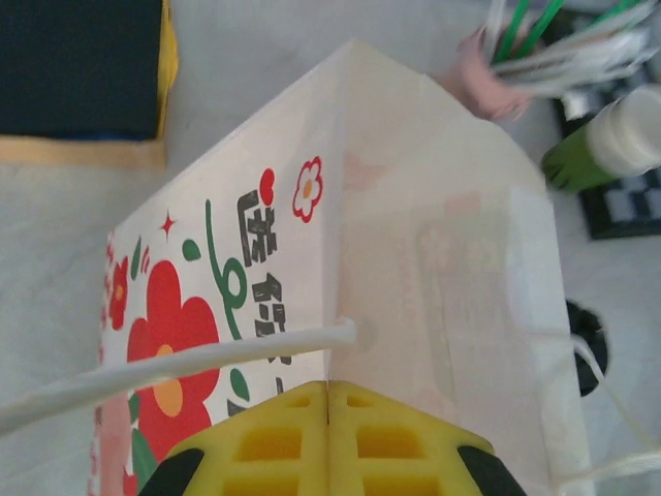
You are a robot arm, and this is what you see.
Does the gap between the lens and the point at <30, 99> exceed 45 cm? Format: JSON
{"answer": false}

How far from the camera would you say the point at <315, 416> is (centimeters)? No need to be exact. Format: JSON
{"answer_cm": 7}

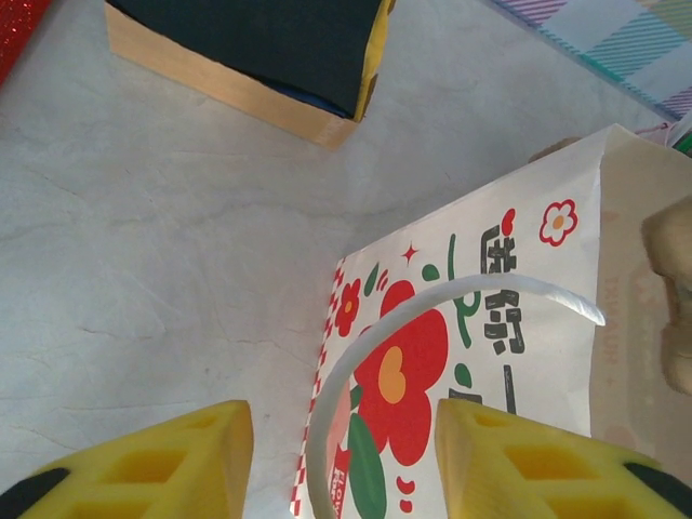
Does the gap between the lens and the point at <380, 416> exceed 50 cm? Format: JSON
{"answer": false}

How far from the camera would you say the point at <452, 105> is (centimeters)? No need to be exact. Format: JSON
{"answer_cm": 48}

